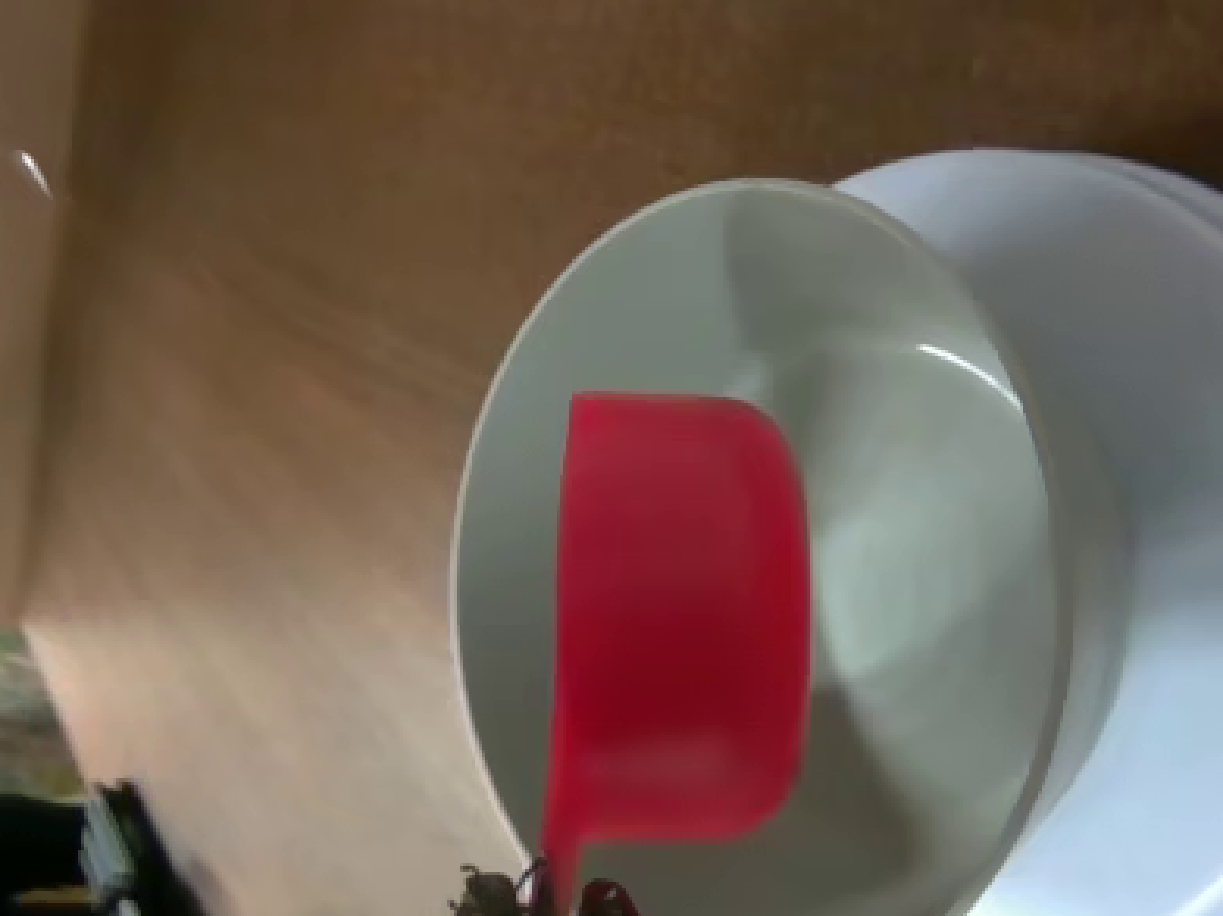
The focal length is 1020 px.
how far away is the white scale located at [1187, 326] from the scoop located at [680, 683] 94 mm
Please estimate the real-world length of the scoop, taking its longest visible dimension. 52 mm
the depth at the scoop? 106 mm
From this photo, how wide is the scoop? 27 mm
